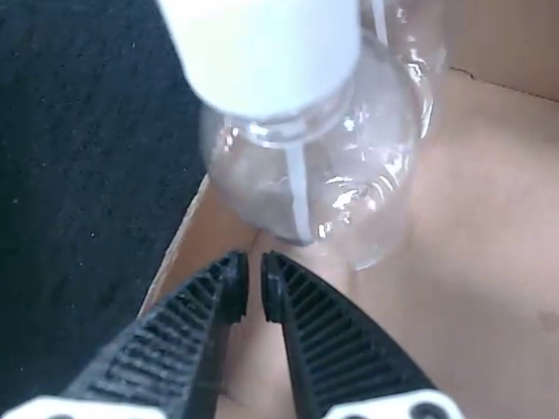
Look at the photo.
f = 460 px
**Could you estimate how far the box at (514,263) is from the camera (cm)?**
14.9 cm

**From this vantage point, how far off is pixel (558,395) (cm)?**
13.9 cm

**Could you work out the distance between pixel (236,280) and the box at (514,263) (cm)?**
9.2 cm

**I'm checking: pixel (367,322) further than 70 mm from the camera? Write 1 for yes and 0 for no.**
1

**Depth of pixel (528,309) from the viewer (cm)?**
14.6 cm

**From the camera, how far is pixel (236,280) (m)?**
0.122 m

